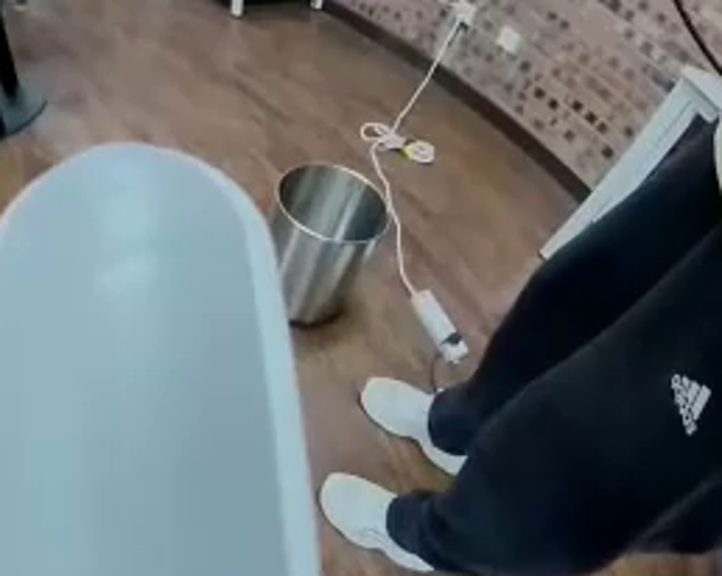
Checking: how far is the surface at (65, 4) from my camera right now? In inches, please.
I'd say 72.8 in.
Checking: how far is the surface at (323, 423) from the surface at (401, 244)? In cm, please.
62.3 cm or so.
